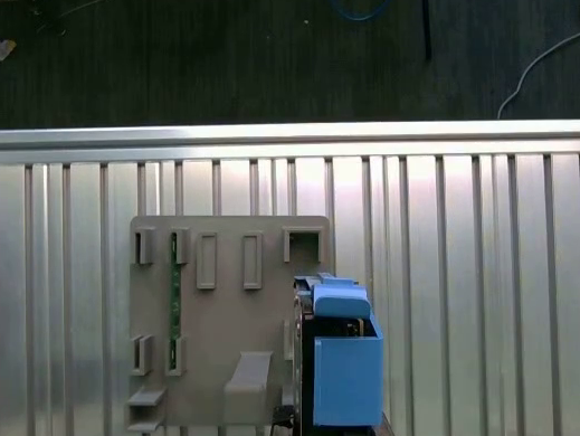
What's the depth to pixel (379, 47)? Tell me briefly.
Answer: Relative to the camera, pixel (379, 47) sits at a depth of 51.8in.
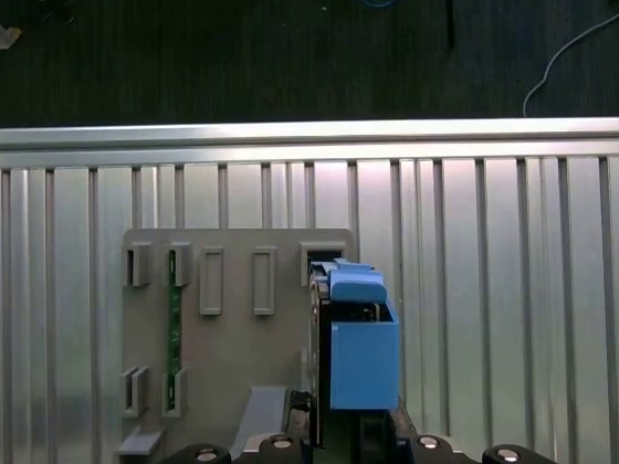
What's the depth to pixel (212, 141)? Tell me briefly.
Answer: Relative to the camera, pixel (212, 141) sits at a depth of 15.8in.
